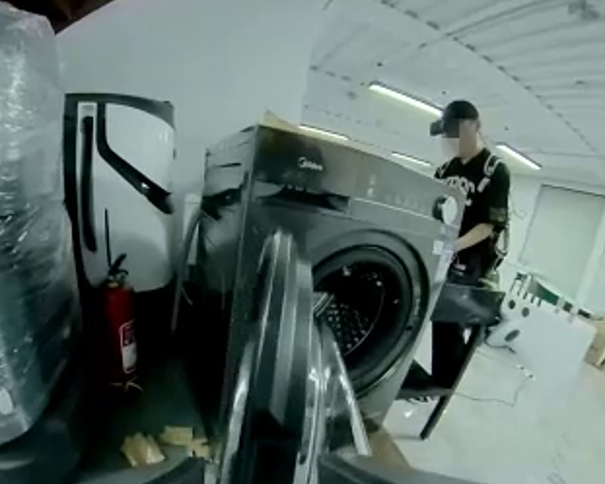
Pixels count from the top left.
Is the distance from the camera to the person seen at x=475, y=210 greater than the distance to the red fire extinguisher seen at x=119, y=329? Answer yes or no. yes
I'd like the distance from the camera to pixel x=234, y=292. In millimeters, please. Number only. 531
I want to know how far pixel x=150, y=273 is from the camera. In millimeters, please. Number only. 1148
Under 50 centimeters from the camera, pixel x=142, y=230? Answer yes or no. no
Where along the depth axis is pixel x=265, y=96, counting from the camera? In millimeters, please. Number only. 1666
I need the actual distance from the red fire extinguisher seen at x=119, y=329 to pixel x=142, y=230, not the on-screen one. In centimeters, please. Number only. 48.3
